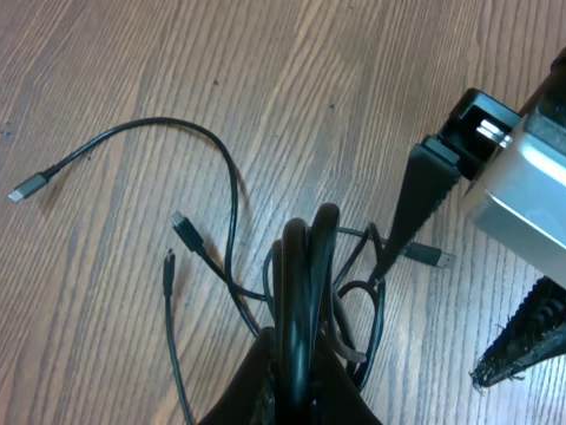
Question: please estimate depth for the spot at pixel 383,348
Answer: 30.2 cm.

Question: Looking at this photo, what's the depth of the spot at pixel 376,391?
Answer: 29.6 cm.

Question: Please verify whether the lens is less than 20 cm from the spot at pixel 57,384. Yes or no?
Answer: No.

Question: Camera-to-spot at pixel 234,146 range?
Answer: 33.9 cm.

Question: Let me know the depth of the spot at pixel 296,189.
Answer: 32.9 cm.

Question: Estimate how far from the lens the spot at pixel 315,191 is.
Answer: 32.8 cm.

